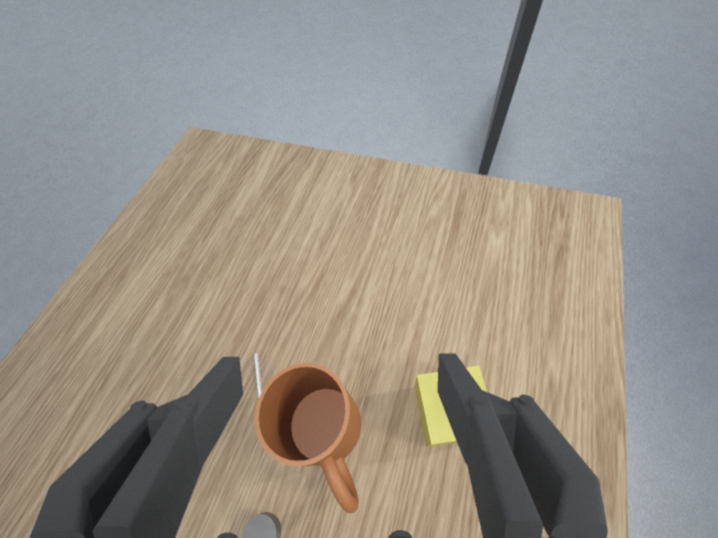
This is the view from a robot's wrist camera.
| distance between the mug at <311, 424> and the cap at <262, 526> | 0.08 meters |
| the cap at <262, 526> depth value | 0.28 meters |
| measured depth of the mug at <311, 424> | 0.32 meters |
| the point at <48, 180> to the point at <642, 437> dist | 2.50 meters |
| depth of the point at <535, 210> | 0.42 meters |
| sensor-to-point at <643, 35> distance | 1.77 meters |
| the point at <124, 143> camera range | 1.73 meters |
